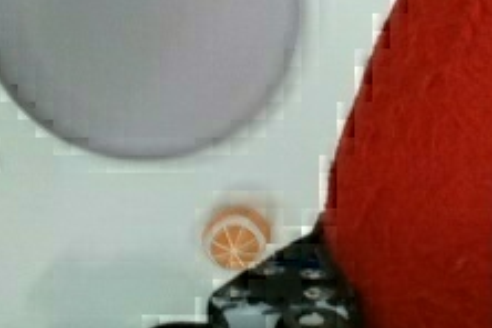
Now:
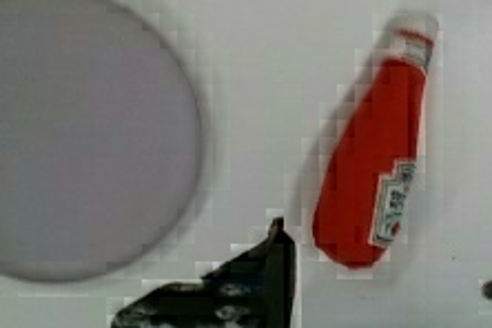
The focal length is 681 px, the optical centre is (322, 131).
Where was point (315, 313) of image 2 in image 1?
out of view
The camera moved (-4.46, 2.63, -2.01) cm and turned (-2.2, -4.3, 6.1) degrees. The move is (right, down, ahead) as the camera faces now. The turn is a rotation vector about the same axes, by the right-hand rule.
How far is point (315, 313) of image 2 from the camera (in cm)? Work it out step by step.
Same point in image 1: out of view, so can't triangulate
Estimated depth ≈ 55.4 cm
